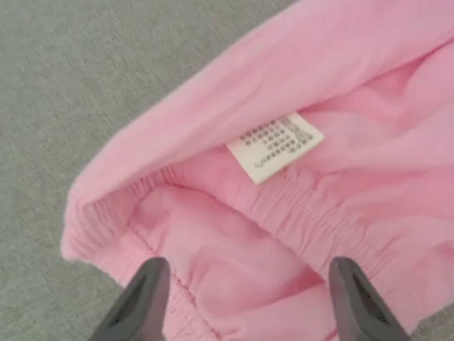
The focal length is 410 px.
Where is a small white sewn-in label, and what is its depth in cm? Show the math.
Location: (276, 143)
Opposite edges: (241, 165), (307, 121)
Span in the image = sqrt((307 - 241)^2 + (165 - 121)^2) = 79 px
Physical span ≈ 3.2 cm
Depth = focal length * physical span / span in the image = 410 * 3.2 / 79 = 16.6 cm
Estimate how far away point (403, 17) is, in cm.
17.6
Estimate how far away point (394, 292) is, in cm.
14.8
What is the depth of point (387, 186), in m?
0.158
